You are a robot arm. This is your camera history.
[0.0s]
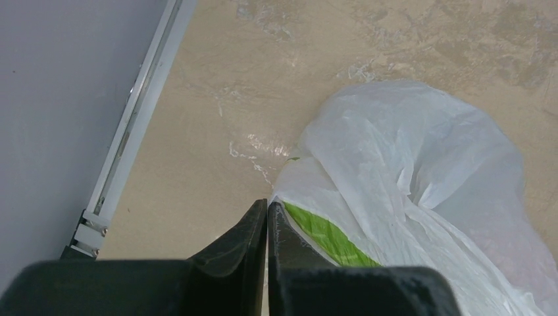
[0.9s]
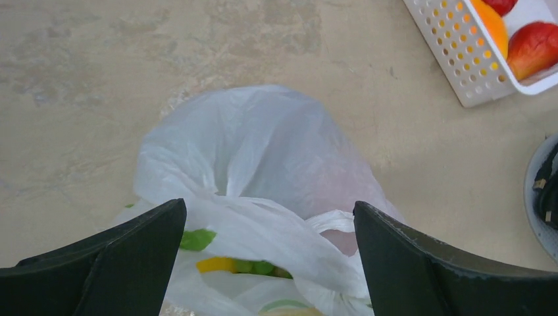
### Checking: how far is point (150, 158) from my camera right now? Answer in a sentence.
I'd say 19.5 centimetres.

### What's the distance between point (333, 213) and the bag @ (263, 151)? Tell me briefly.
7.2 centimetres

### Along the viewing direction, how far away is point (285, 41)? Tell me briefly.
35.2 centimetres, roughly.

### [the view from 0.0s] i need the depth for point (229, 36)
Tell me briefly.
About 32.6 centimetres from the camera.

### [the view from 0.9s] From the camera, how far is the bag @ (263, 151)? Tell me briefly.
Estimated at 22.5 centimetres.

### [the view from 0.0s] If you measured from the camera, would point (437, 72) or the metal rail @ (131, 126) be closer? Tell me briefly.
point (437, 72)

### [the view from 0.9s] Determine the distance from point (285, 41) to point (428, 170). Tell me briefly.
Around 23.9 centimetres, point to point.

